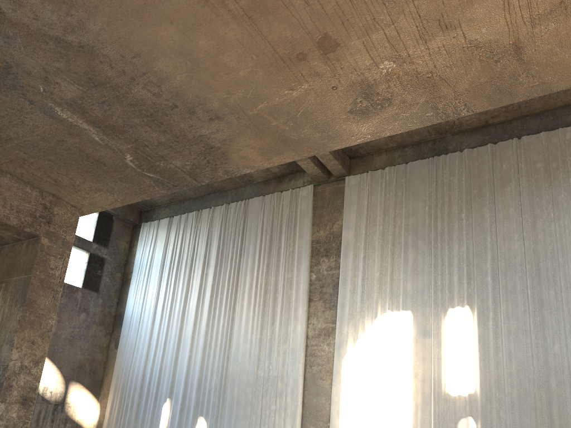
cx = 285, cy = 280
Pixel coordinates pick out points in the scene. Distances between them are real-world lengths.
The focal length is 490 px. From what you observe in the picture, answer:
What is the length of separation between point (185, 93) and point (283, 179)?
1203 centimetres

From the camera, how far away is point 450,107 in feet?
13.5

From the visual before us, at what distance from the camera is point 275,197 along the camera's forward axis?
15.8 meters

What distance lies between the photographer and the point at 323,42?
3.56 meters

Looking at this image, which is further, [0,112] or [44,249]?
[44,249]

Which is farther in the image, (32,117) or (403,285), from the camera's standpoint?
(403,285)

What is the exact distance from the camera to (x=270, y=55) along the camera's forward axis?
373 cm

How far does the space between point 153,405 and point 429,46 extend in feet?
47.7

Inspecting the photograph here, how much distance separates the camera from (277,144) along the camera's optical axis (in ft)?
15.9

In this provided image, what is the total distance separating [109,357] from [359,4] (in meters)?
16.9

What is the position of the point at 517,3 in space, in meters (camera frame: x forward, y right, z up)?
(3.12, 1.48, 1.76)

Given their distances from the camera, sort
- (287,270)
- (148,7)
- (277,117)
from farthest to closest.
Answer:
(287,270) → (277,117) → (148,7)

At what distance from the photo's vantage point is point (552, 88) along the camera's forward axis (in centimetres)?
380

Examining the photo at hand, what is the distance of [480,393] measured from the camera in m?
10.7

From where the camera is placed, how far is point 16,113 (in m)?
4.73

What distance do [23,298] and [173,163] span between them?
254cm

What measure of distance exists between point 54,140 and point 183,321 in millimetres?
11612

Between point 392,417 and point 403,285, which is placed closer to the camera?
point 392,417

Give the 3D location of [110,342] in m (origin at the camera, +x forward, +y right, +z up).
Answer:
(18.20, -6.51, -2.31)

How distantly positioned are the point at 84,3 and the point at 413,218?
1067 cm

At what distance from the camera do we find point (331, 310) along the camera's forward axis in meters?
13.6

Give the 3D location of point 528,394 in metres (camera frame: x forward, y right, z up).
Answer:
(10.24, 5.08, -2.39)

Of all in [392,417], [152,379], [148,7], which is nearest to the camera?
[148,7]
